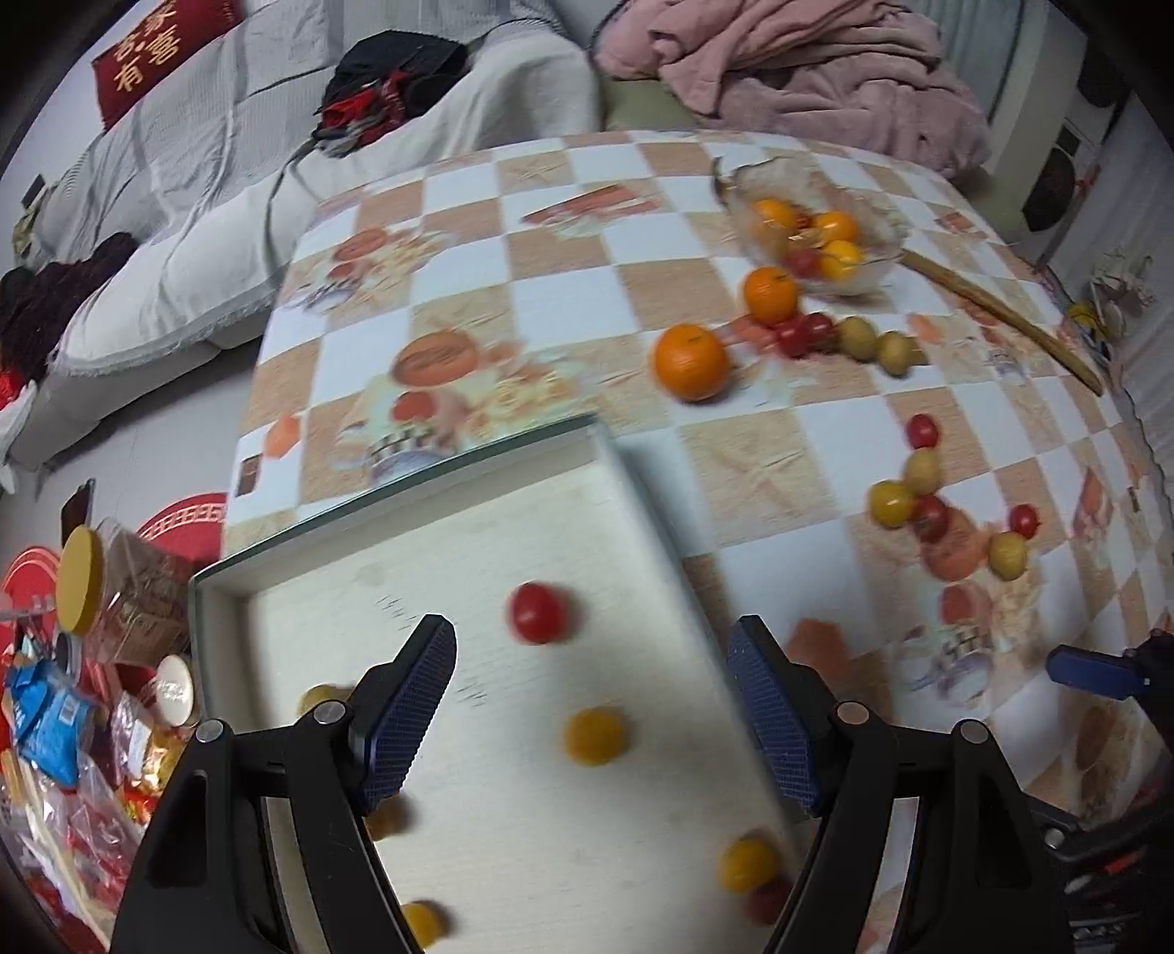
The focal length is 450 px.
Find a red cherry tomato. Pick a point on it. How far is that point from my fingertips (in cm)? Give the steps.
Where the fingertips would meet: pixel (590, 619), depth ≈ 13.1 cm
Red cherry tomato: pixel (540, 614), depth ≈ 15.8 cm
Forward = object depth − fingertip depth = 15.8 − 13.1 = 2.7 cm
Right of the fingertips ≈ -1.8 cm
Down from the fingertips ≈ 0.6 cm
Total distance = √(forward² + right² + down²) = √(2.7² + (-1.8)² + 0.6²) = 3.3 cm
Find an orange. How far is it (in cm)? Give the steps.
Position in the image: (690, 362)
Edges: (662, 334), (719, 391)
Span in pixels = √((719 − 662)² + (391 − 334)²) = 81 px
Actual span ≈ 3.8 cm
Depth = focal length × actual span ÷ span in pixels = 450 × 3.8 ÷ 81 = 21.1 cm
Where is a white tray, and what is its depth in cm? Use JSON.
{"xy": [544, 853], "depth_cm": 13.6}
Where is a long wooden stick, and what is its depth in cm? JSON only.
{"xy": [910, 260], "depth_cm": 26.6}
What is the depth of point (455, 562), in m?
0.187
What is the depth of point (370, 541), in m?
0.187
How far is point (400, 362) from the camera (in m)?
0.237
